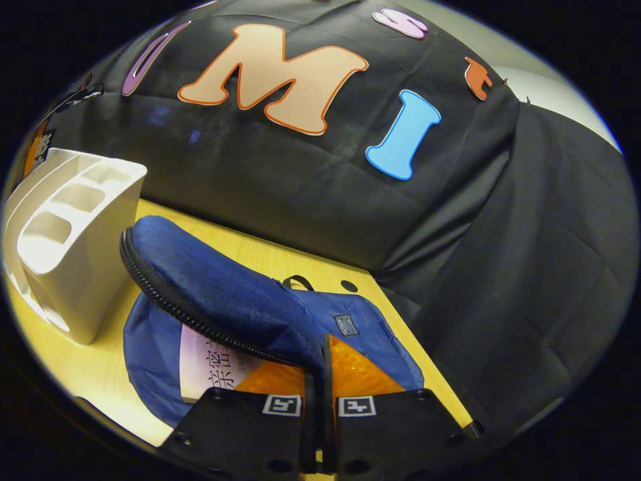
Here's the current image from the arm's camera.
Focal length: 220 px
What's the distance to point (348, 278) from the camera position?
Close to 60.6cm.
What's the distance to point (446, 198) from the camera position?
Close to 60.4cm.
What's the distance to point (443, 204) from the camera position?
Close to 61.2cm.
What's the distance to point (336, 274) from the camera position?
Close to 58.8cm.
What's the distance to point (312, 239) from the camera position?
Close to 59.4cm.
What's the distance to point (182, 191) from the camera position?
Close to 44.8cm.
